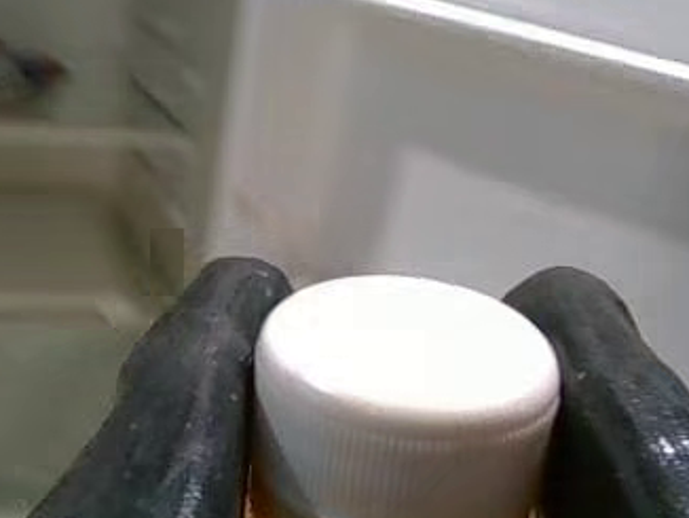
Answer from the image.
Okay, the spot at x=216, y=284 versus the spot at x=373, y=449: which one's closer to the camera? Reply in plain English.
The spot at x=373, y=449 sits closer.

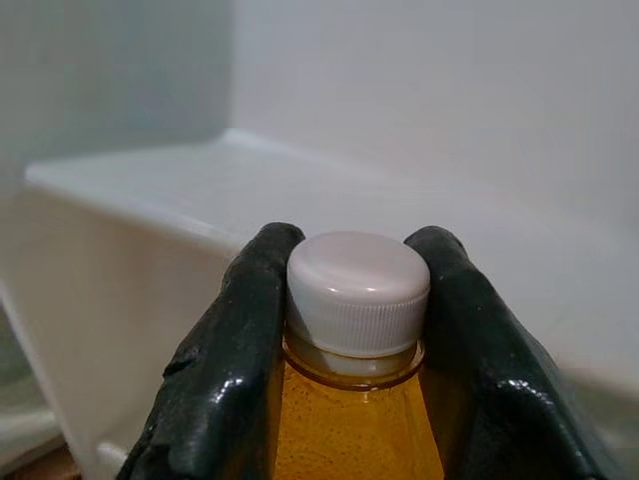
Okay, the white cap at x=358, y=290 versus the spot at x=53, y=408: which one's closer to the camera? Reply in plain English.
The white cap at x=358, y=290 sits closer.

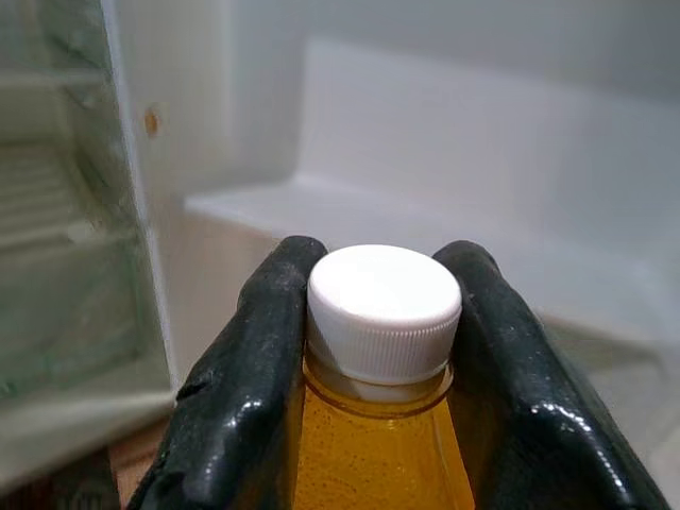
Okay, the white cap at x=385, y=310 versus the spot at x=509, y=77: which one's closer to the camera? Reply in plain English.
The white cap at x=385, y=310 sits closer.

